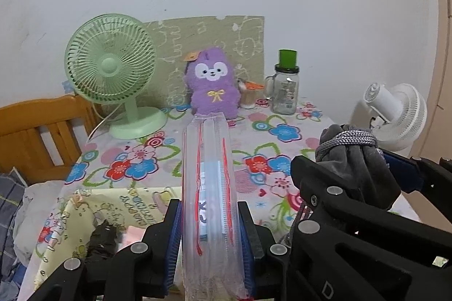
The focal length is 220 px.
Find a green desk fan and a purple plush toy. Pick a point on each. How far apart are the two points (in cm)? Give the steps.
Green desk fan: pixel (109, 56), depth ≈ 40.7 cm
Purple plush toy: pixel (208, 78), depth ≈ 58.7 cm
Gap across the image ≈ 20.7 cm
Depth gap = 58.7 − 40.7 = 18.0 cm
Distance = √(gap across the image² + depth gap²) = √(20.7² + 18.0²) = 27.4 cm
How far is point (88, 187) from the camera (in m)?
0.415
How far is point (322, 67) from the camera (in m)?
0.701
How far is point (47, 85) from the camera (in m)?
0.614
